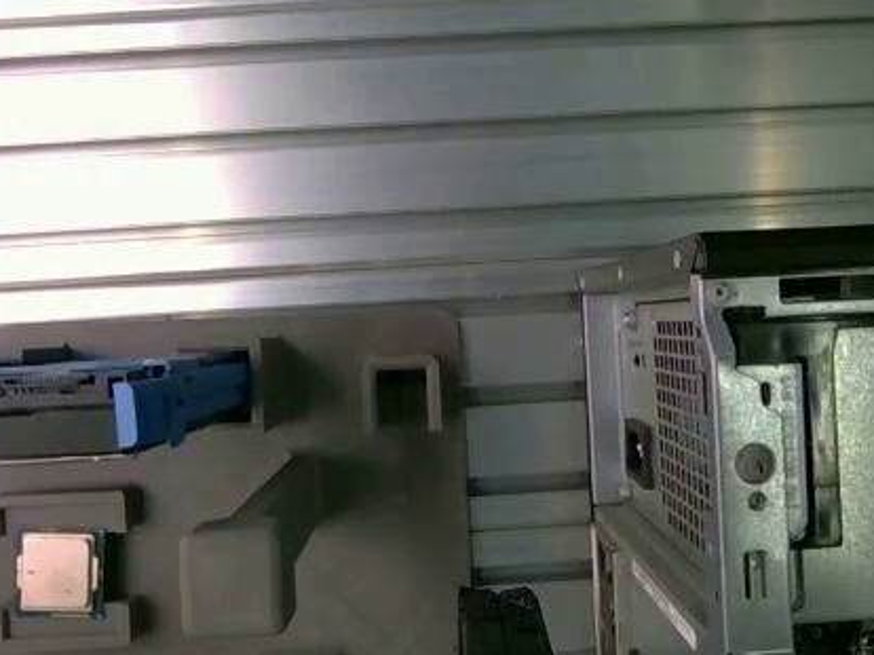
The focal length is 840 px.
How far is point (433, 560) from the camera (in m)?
0.365
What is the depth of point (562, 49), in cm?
37.9
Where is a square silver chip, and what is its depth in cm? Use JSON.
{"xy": [58, 563], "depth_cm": 34.6}
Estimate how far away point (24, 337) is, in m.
0.364
